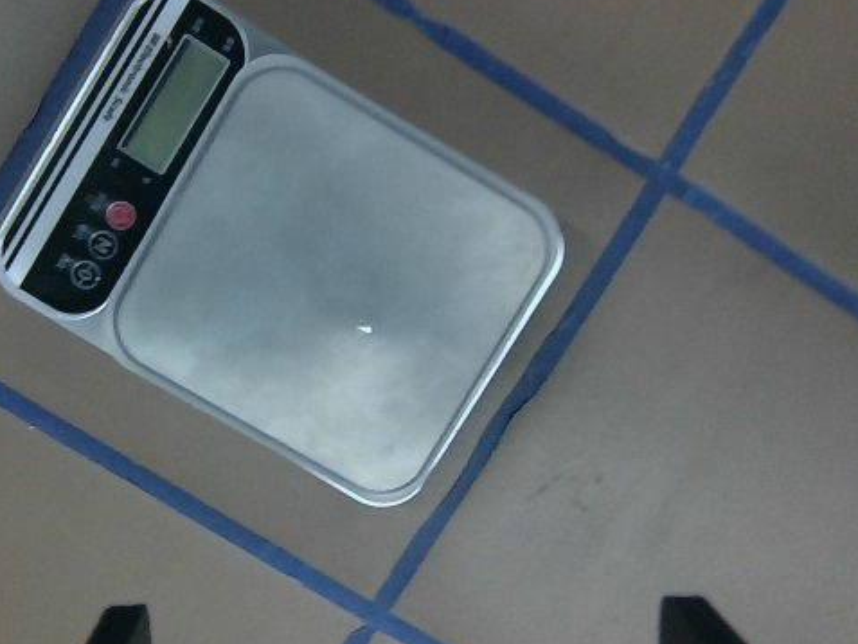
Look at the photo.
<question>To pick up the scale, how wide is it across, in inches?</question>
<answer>5.6</answer>
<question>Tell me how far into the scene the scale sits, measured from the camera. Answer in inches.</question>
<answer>13.0</answer>
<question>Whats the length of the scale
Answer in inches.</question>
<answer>7.9</answer>
